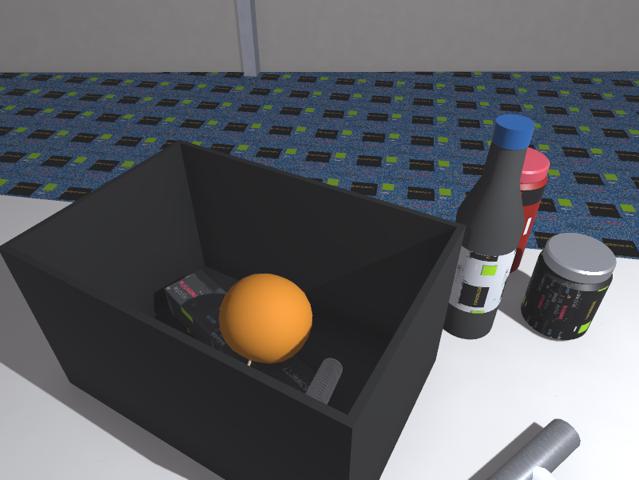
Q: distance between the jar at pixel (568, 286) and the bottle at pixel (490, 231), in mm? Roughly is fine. approximately 108 mm
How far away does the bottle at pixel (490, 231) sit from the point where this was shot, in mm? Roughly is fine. approximately 430 mm
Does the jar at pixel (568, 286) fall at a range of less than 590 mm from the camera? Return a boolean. true
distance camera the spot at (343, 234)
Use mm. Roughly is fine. approximately 455 mm
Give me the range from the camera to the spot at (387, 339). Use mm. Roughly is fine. approximately 507 mm
